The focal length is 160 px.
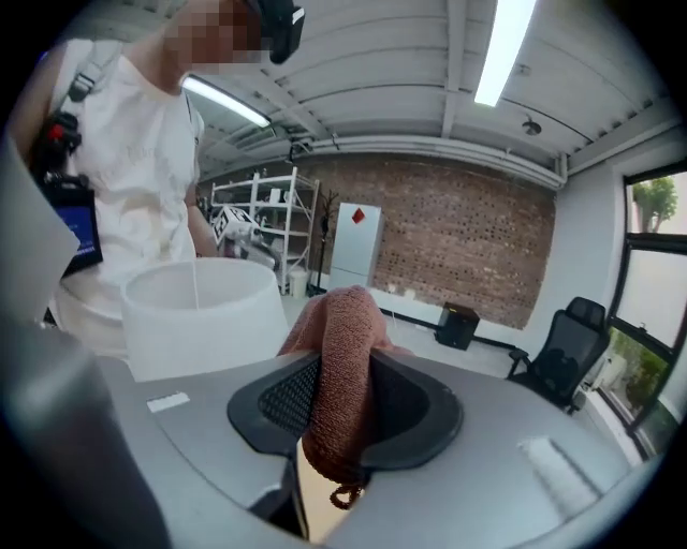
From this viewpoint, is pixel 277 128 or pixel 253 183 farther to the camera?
pixel 253 183

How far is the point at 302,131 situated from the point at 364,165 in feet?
4.228

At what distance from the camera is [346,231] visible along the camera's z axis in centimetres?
204.2

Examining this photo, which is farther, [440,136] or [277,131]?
[277,131]

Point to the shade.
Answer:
(198, 312)

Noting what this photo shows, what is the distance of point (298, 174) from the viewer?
2946 millimetres

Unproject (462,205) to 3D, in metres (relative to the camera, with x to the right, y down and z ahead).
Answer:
(1.645, -0.911, 1.913)

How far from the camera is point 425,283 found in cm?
228.5

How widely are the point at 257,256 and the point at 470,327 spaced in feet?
7.790

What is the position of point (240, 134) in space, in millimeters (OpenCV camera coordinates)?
(-2049, -2657, 2288)

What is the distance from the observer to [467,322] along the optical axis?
5.612 ft

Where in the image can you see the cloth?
(341, 344)

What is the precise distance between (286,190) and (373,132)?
1.839 meters

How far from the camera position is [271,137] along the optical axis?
224.3cm

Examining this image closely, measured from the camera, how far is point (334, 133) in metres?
2.066

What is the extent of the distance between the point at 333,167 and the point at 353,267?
1.923m

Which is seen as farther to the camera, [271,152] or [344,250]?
[271,152]

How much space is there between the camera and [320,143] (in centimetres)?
223.4

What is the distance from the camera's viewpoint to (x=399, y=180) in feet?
7.308
